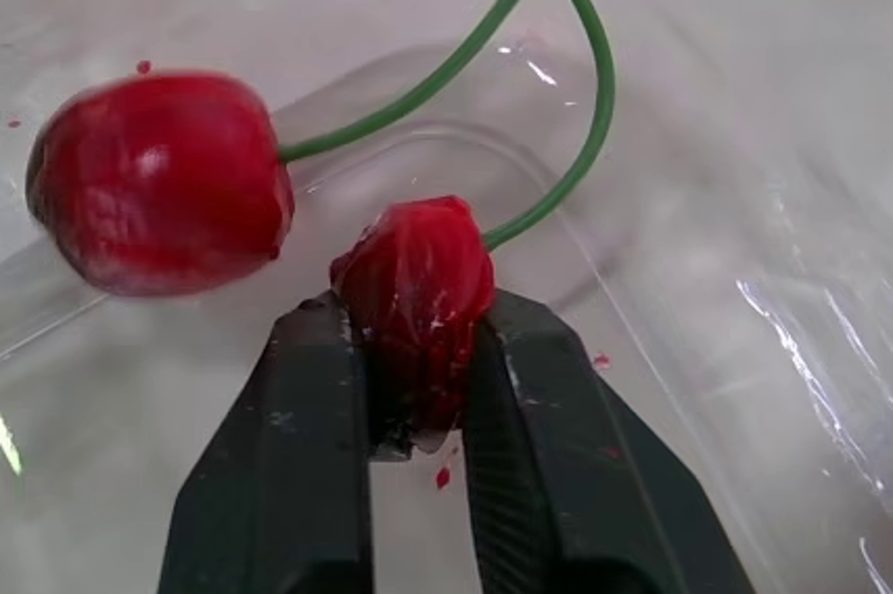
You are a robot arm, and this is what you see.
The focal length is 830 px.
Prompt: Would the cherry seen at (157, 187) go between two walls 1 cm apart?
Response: no

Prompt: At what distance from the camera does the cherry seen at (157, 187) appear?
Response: 8.9 cm

